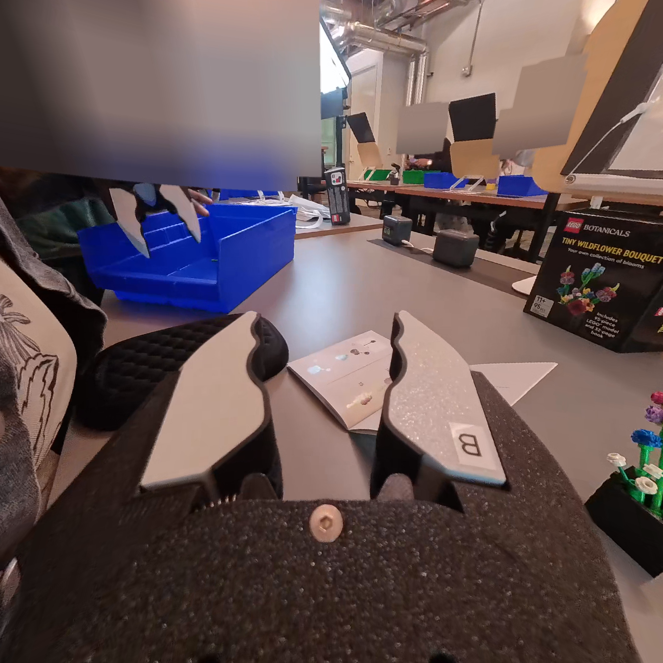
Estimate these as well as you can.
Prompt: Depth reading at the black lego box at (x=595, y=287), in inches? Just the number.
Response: 12.3

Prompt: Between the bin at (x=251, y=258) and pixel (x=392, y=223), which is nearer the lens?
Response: bin at (x=251, y=258)

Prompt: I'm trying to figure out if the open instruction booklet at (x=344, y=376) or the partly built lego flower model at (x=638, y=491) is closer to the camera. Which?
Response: partly built lego flower model

